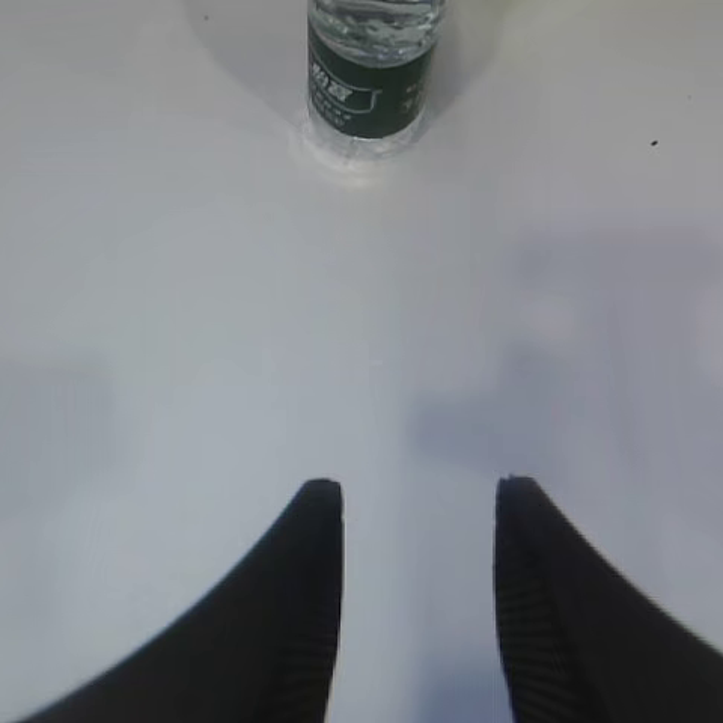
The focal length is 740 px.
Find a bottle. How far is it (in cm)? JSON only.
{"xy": [371, 45], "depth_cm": 30.2}
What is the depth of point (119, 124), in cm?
37.5
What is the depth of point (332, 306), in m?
0.36
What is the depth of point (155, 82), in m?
0.38
